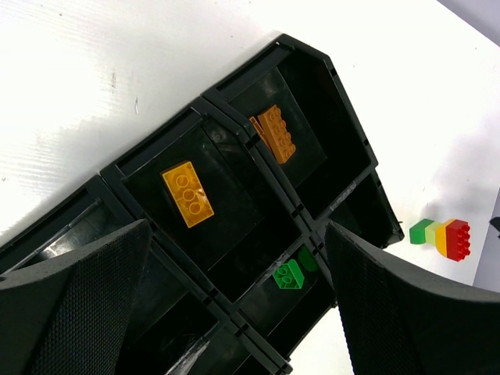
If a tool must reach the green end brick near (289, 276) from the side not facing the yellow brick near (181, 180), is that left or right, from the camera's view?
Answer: right
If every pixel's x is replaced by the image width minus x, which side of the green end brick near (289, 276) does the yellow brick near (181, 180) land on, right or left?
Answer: right
